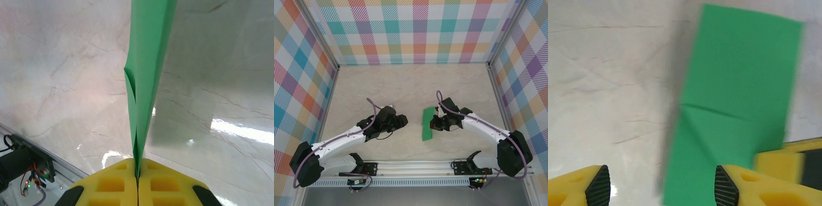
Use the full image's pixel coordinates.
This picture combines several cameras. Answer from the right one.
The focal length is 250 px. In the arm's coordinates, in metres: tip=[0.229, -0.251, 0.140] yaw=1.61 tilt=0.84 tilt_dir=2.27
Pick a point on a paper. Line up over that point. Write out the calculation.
Paper: at (734, 108)
Going straight down, the gripper lands at: (550, 134)
Error right in the picture ≈ 0.132 m
Error up in the picture ≈ 0.015 m
Picture right, in the arm's axes = (cos(yaw), sin(yaw)) = (cos(1.61), sin(1.61)) = (-0.039, 0.999)
Picture up, in the arm's axes = (-sin(yaw), cos(yaw)) = (-0.999, -0.039)
Move = error right * picture right + error up * picture up = 0.132 * (-0.039, 0.999) + 0.015 * (-0.999, -0.039) = (-0.020, 0.131) m
New position = tip + move = (0.229, -0.251) + (-0.020, 0.131) = (0.209, -0.120) m
Length of the move = sqrt((-0.020)^2 + 0.131^2) = 0.133 m
Lined up already (within 0.02 m)? 0.133 >= 0.02, so no
